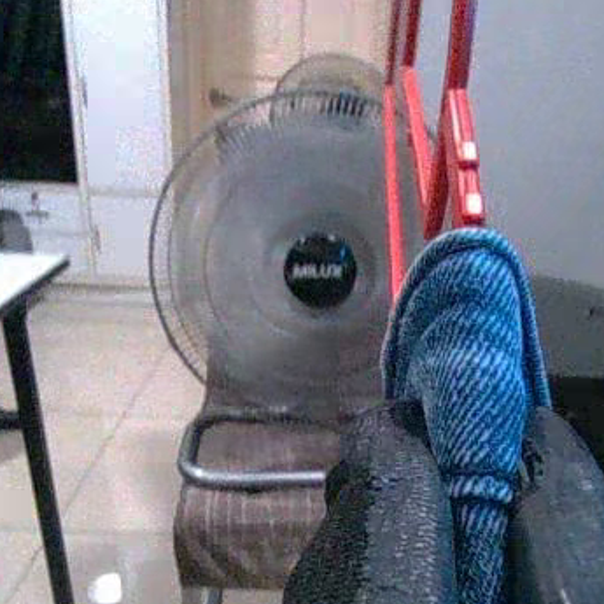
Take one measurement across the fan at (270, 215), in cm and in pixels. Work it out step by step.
Real size ≈ 43.3 cm
Opposite edges: (270, 97), (270, 407)
Size in pixels = 407 − 97 = 310 px
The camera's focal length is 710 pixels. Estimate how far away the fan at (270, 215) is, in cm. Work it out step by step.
Distance = focal length × real size / size in pixels = 710 × 43.3 / 310 = 99.2 cm
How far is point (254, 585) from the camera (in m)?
0.99
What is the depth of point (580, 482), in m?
0.07
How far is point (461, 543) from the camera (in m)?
0.07
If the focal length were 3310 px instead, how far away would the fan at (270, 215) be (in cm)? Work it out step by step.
Distance = focal length × real size / size in pixels = 3310 × 43.3 / 310 = 462.3 cm
